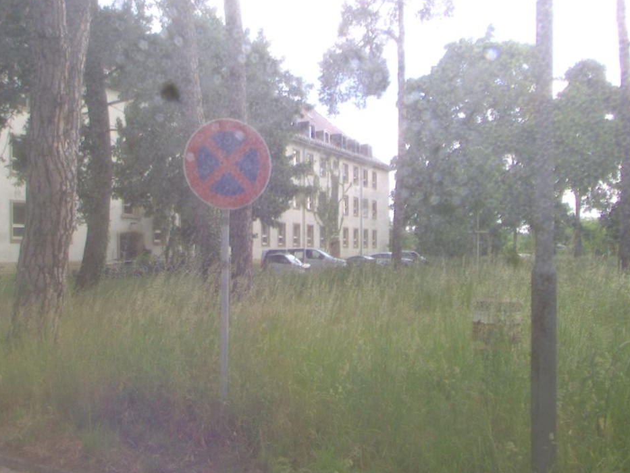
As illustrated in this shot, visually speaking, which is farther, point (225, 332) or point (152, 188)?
point (152, 188)

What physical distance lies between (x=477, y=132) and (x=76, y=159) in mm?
42487

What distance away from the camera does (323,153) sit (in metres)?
69.7

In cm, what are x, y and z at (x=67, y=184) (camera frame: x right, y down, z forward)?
(-265, -54, 688)

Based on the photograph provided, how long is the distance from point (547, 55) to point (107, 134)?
15951mm

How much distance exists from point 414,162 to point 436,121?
309cm

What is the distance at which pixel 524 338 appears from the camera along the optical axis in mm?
4045

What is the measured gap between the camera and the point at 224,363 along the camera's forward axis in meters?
5.53

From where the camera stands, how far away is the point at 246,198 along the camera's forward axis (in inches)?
174

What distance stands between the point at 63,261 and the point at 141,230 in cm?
3797

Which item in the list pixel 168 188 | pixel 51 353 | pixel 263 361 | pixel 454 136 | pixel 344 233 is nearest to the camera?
pixel 263 361

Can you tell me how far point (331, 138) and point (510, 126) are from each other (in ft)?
87.2

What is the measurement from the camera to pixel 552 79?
3.11 m

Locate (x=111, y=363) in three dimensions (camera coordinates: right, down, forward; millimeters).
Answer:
(-1638, 977, 5167)

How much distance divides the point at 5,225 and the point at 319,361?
110 feet

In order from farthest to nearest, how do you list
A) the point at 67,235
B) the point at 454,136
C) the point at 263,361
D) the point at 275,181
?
the point at 454,136, the point at 67,235, the point at 263,361, the point at 275,181

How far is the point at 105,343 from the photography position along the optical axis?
544 cm

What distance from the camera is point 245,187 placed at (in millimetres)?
4444

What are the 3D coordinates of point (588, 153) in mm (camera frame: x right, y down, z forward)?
(16563, -4856, 42764)

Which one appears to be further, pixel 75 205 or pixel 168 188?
pixel 168 188

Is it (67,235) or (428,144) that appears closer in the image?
(67,235)

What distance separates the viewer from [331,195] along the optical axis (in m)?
71.4

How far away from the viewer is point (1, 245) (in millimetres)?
33613
